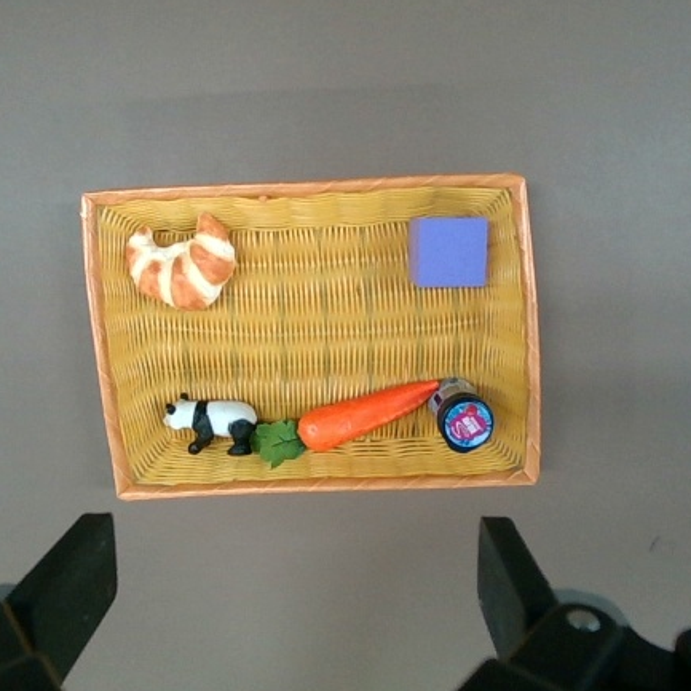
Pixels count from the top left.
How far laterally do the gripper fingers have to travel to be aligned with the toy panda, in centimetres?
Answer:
10.9 left
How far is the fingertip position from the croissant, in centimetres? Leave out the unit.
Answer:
42.8
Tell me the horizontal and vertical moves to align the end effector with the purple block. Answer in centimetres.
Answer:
10.6 right, then 9.4 up
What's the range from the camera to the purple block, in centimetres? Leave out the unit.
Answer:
54.0
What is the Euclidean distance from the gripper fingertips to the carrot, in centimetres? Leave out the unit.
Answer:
42.6
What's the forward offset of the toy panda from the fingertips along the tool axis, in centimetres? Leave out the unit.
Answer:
42.4
